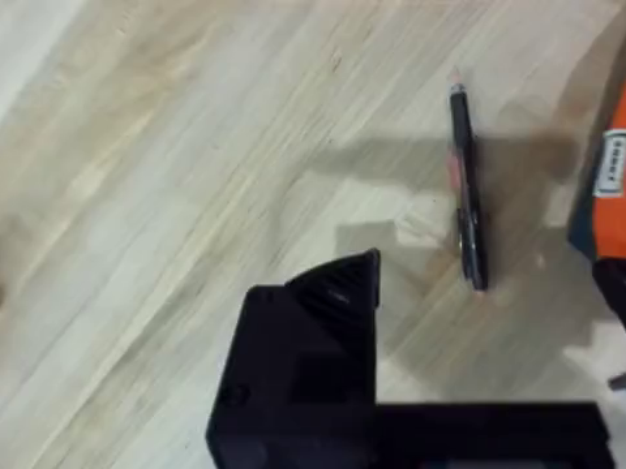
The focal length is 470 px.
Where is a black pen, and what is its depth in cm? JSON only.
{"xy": [468, 189], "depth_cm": 30.9}
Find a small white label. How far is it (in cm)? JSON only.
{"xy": [611, 162], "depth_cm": 26.8}
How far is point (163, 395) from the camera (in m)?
0.348
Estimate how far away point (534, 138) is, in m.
0.311
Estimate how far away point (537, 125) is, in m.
0.310
